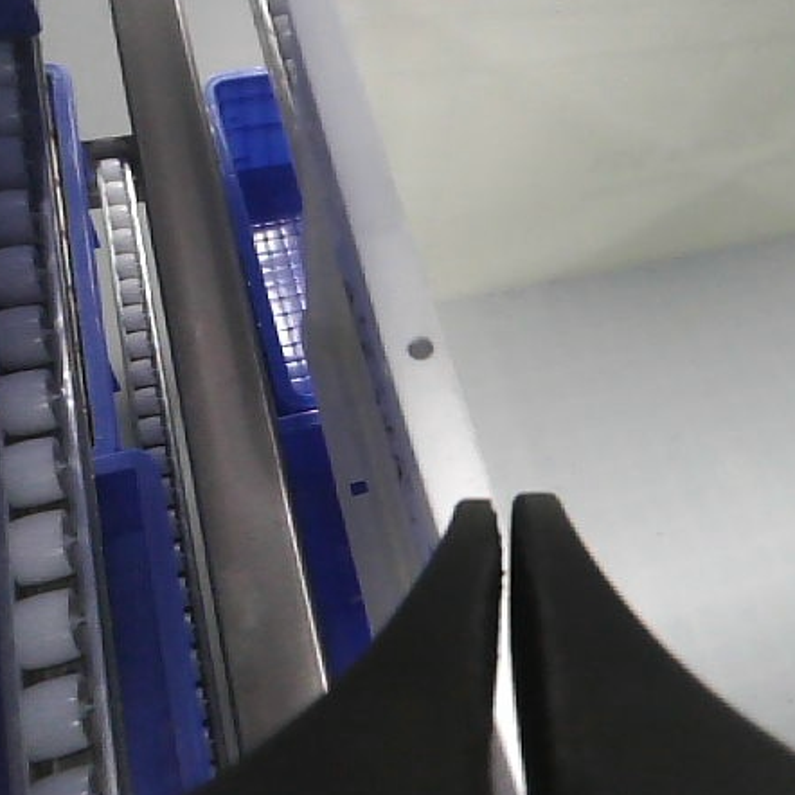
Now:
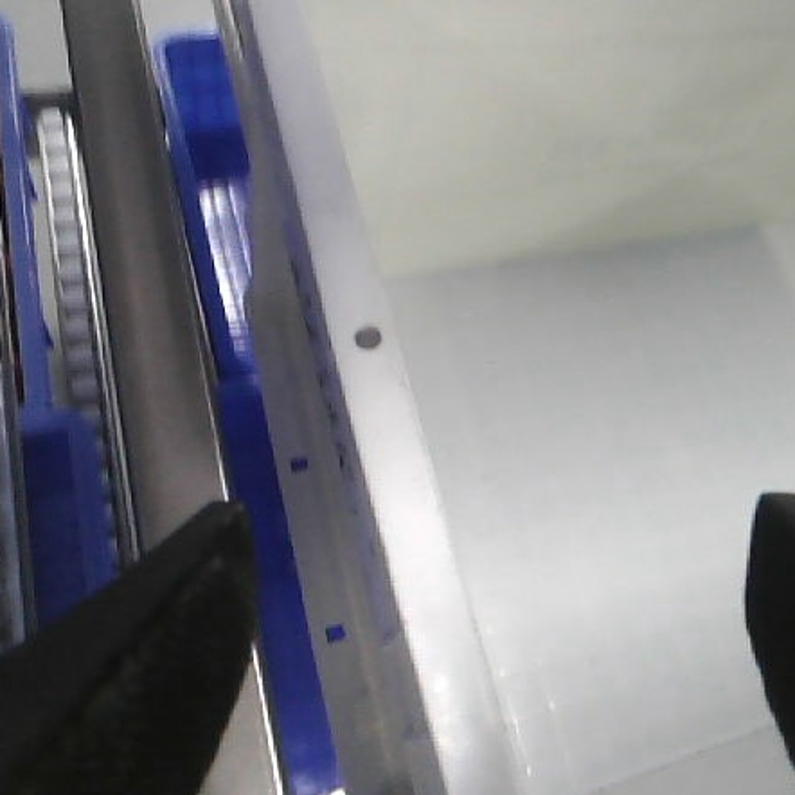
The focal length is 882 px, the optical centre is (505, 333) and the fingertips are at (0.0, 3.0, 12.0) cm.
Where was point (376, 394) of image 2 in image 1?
[431, 402]
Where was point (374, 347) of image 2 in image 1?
[426, 357]
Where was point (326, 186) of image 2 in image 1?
[377, 206]
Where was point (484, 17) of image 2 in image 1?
[522, 38]
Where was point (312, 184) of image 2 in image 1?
[363, 206]
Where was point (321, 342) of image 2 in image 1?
[376, 357]
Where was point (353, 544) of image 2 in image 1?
[414, 556]
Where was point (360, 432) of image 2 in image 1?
[417, 439]
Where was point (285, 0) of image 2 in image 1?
[330, 33]
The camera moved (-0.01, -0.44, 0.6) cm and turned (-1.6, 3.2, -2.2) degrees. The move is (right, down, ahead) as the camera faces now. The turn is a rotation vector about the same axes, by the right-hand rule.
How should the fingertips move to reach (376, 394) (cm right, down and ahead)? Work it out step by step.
Same point in image 1: (431, 402)
Lens distortion: small
With the camera's turn undone = (431, 402) rotated by (1.6, -3.2, 2.2) degrees = (379, 374)
Shift in y = 374 − 394 = -20 px
Pixels from centre = 374 − 333 = 41 px
Depth = (focal length × move down − pixels from centre × move ahead) ÷ shift = (882 × (-0.44) − 41 × 0.6) ÷ (-20) = (-388.08 − 24.6) ÷ (-20) = -412.68 ÷ (-20) = 20.6 cm
Right of the camera = (x − centre x) × depth ÷ focal length = (376 − 505) × 20.6 ÷ 882 = -3.0 cm
Down from the camera = (y − centre y) × depth ÷ focal length = (394 − 333) × 20.6 ÷ 882 = 1.4 cm
Offset = (right, down, depth) − fingertips = (-3.0, 1.4, 20.6) − (0.0, 3.0, 12.0) = (-3.0, -1.6, 8.6) cm
Between the fingers? no
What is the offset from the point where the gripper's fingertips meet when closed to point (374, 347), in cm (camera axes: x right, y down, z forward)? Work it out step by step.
Same point in image 1: (426, 357)
Lens distortion: small
With the camera's turn undone = (426, 357) rotated by (1.6, -3.2, 2.2) degrees = (376, 328)
Shift in y = 328 − 347 = -19 px
Pixels from centre = 328 − 333 = -5 px
Depth = (focal length × move down − pixels from centre × move ahead) ÷ shift = (882 × (-0.44) − (-5) × 0.6) ÷ (-19) = (-388.08 − (-3)) ÷ (-19) = -385.08 ÷ (-19) = 20.3 cm
Right of the camera = (x − centre x) × depth ÷ focal length = (374 − 505) × 20.3 ÷ 882 = -3.0 cm
Down from the camera = (y − centre y) × depth ÷ focal length = (347 − 333) × 20.3 ÷ 882 = 0.3 cm
Offset = (right, down, depth) − fingertips = (-3.0, 0.3, 20.3) − (0.0, 3.0, 12.0) = (-3.0, -2.7, 8.3) cm
Between the fingers? no
